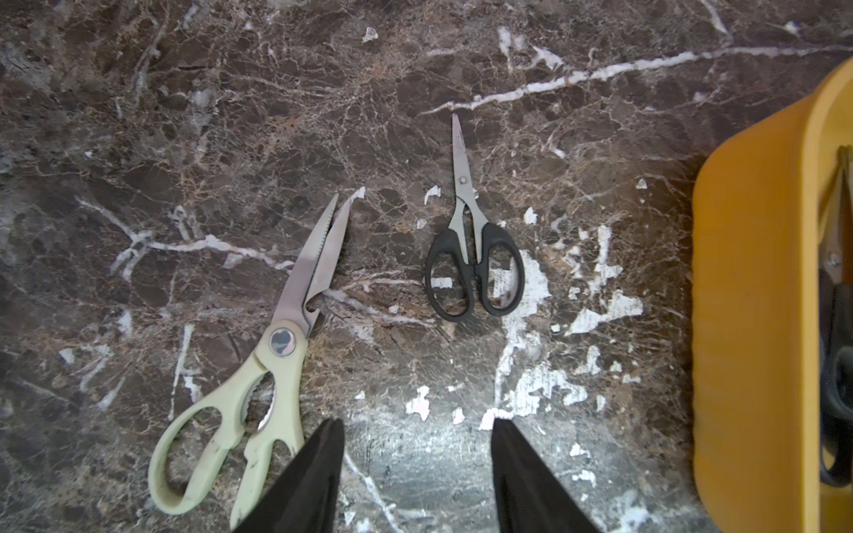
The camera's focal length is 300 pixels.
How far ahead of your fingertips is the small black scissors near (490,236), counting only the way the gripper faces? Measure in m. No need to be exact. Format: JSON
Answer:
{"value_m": 0.10}
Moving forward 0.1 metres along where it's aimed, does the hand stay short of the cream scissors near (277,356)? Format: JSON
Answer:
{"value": false}
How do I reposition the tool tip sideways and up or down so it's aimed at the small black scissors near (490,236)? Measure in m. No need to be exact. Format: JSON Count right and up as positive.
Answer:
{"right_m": 0.04, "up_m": 0.02}
